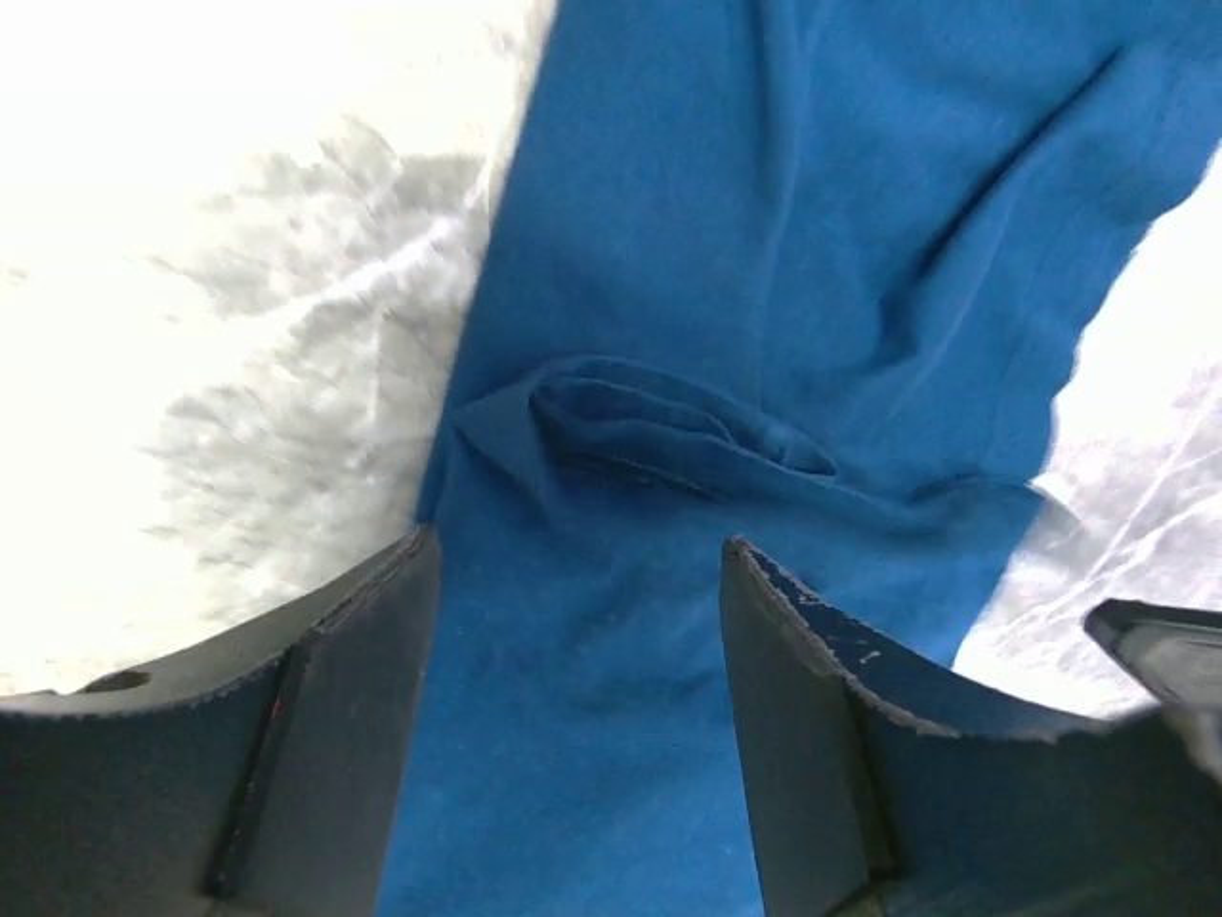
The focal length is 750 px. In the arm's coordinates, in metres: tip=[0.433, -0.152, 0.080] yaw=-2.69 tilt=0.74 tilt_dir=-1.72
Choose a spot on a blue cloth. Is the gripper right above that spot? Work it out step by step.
Blue cloth: at (808, 249)
Going straight down, the gripper lands at: (484, 469)
Offset right in the image: about 0.102 m
Offset up in the image: about 0.057 m
Image right, in the arm's axes = (cos(yaw), sin(yaw)) = (cos(-2.69), sin(-2.69)) = (-0.900, -0.436)
Image up, in the arm's axes = (-sin(yaw), cos(yaw)) = (0.436, -0.900)
Move = offset right * image right + offset up * image up = 0.102 * (-0.900, -0.436) + 0.057 * (0.436, -0.900) = (-0.067, -0.096) m
Goal = tip + move = (0.433, -0.152) + (-0.067, -0.096) = (0.366, -0.248) m
Length of the move = sqrt((-0.067)^2 + (-0.096)^2) = 0.117 m
Lined up (within 0.02 m)? 0.117 >= 0.02, so no
